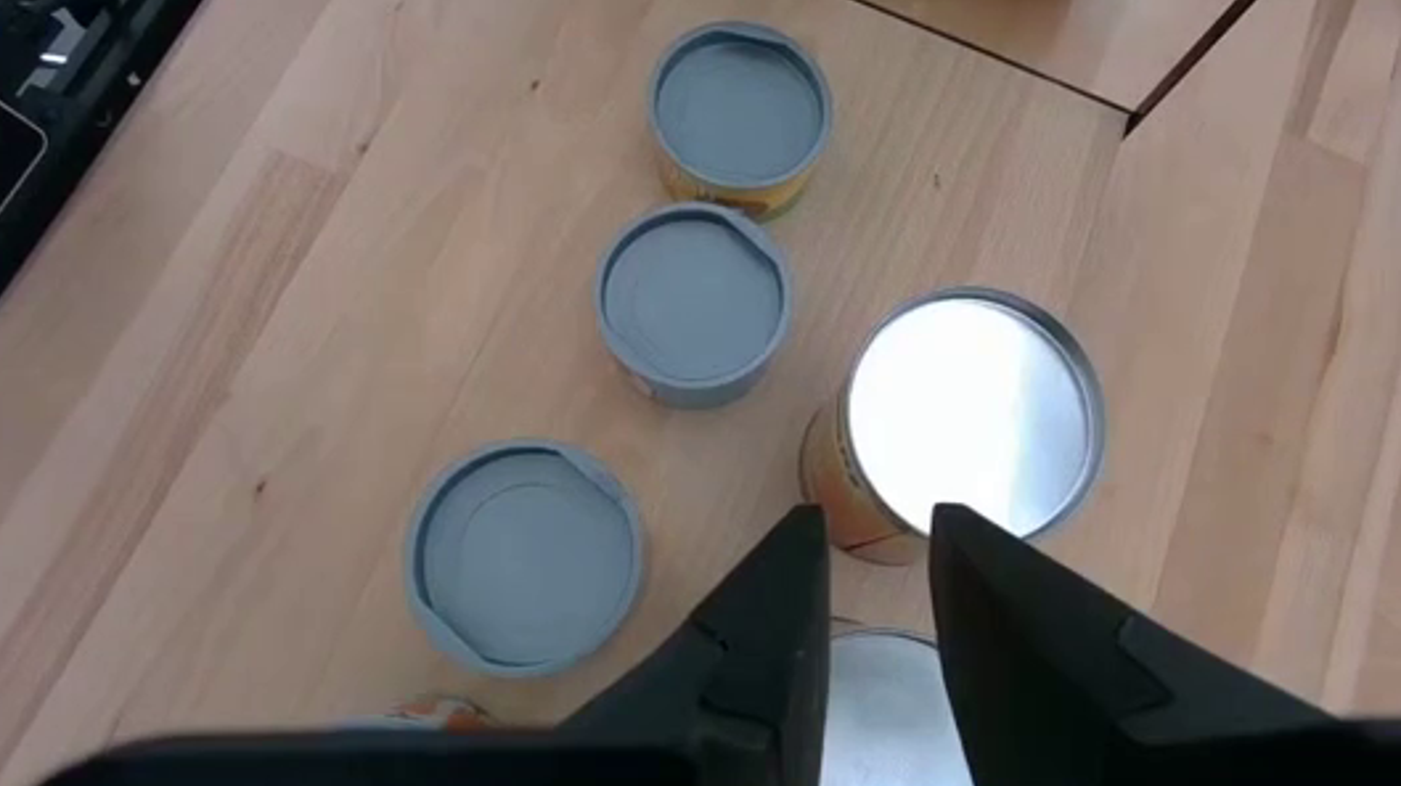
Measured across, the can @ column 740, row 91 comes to 2.4 inches.
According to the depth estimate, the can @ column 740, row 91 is 12.0 inches from the camera.
